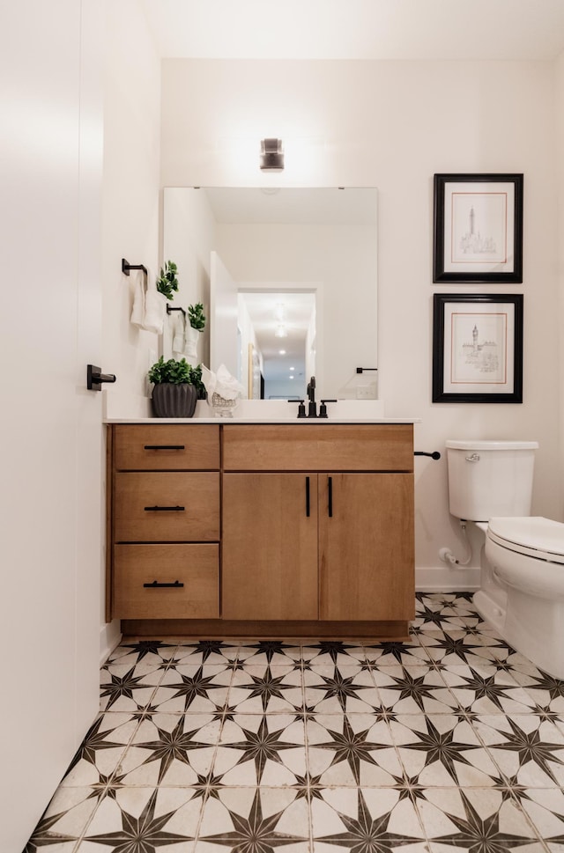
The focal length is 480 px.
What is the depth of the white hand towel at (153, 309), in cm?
194.9
